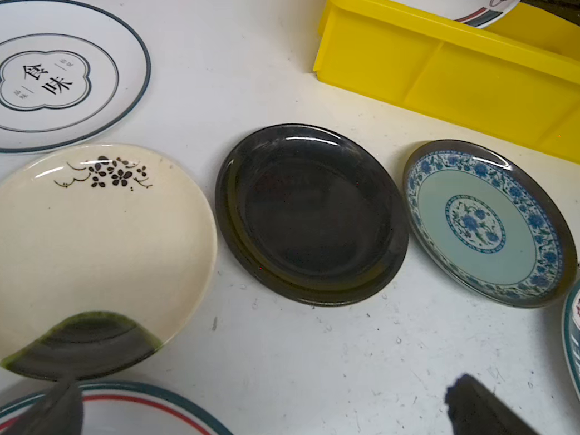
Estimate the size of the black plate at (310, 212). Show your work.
Actual size ≈ 15.1 cm
Edges: (218, 172), (404, 258)
Apparent size = sqrt((404 - 218)^2 + (258 - 172)^2) = 205 px
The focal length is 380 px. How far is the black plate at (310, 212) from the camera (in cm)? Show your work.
Distance from the camera = focal length * actual size / apparent size = 380 * 15.1 / 205 = 28.0 cm
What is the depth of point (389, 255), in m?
0.28
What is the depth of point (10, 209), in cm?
24.8
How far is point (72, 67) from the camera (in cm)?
33.6
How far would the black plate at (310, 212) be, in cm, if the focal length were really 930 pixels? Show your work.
Distance from the camera = focal length * actual size / apparent size = 930 * 15.1 / 205 = 68.5 cm
